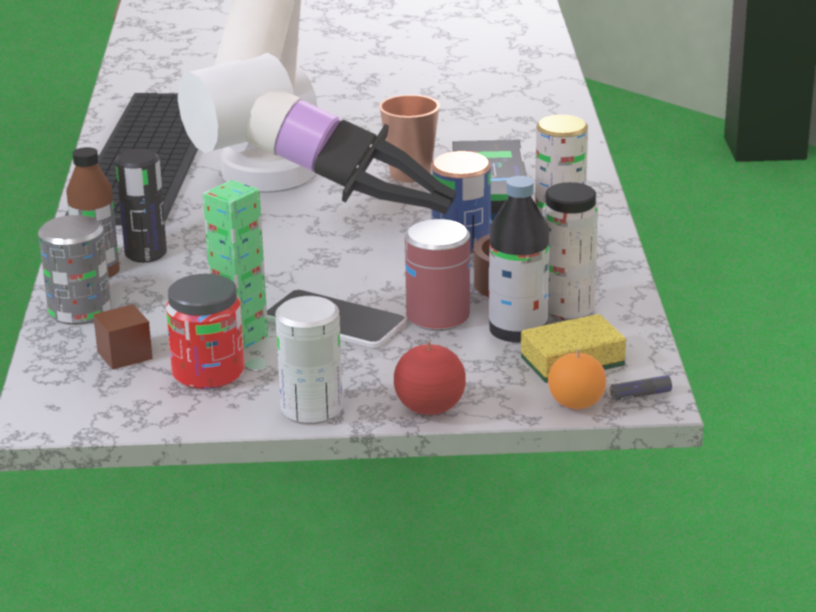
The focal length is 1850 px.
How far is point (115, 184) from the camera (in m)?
2.462
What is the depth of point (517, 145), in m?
2.504
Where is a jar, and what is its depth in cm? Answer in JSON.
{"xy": [571, 249], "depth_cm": 209.3}
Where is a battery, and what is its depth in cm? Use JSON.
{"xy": [641, 388], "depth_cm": 197.7}
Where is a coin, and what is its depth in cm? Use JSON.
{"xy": [257, 365], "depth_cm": 205.8}
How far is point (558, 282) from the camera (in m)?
2.116
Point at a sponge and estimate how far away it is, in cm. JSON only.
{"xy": [569, 339], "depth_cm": 203.0}
